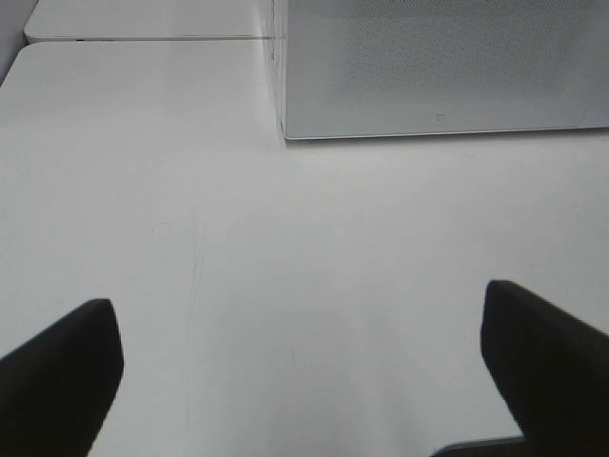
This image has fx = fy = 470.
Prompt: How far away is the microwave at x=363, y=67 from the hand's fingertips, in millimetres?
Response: 382

